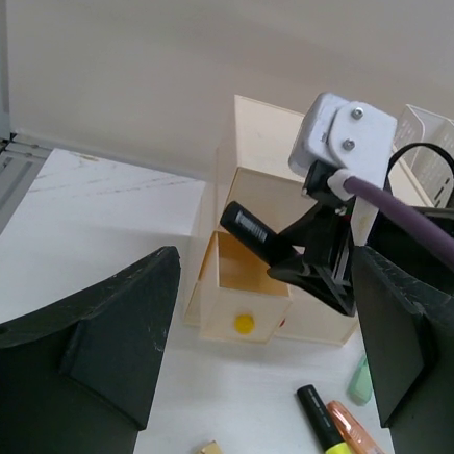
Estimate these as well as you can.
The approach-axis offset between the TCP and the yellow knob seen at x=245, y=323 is 78 millimeters.
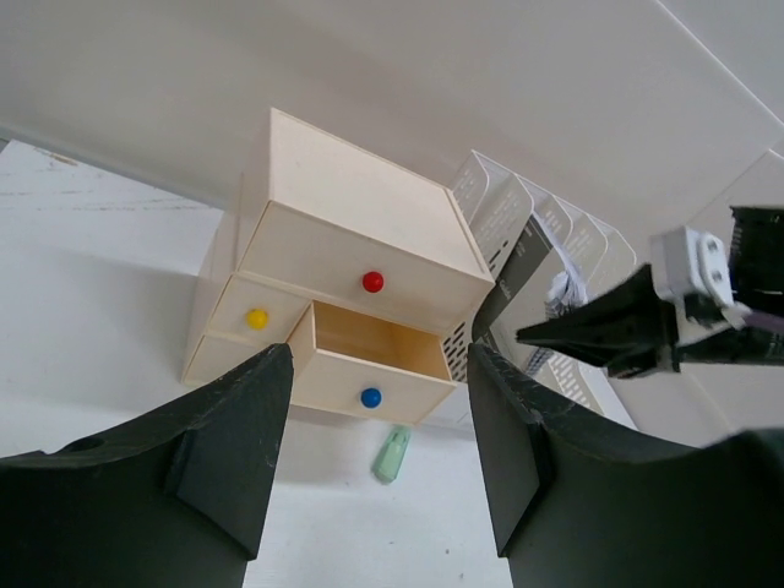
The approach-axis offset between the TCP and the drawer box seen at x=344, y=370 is 135 millimeters.
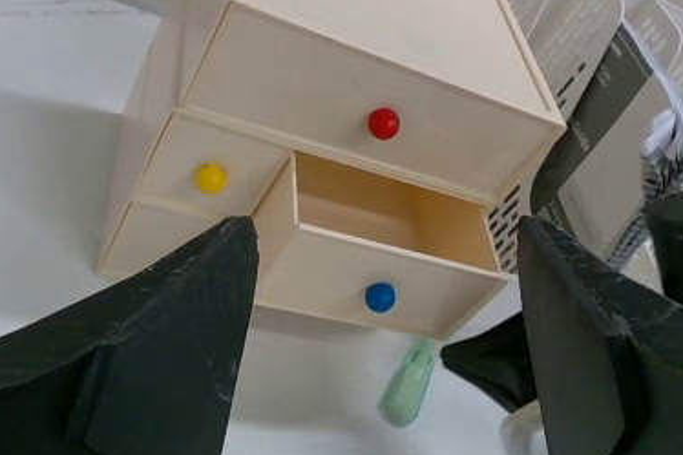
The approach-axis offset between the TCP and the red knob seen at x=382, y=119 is 200 millimeters.
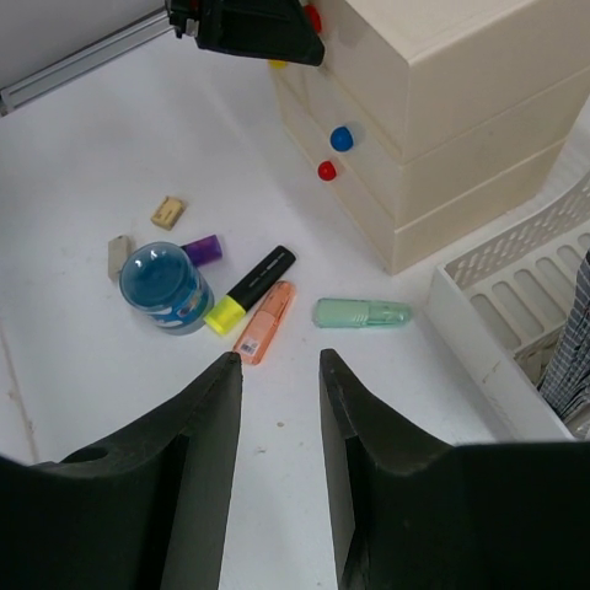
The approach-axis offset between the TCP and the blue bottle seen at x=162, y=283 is 190 millimeters.
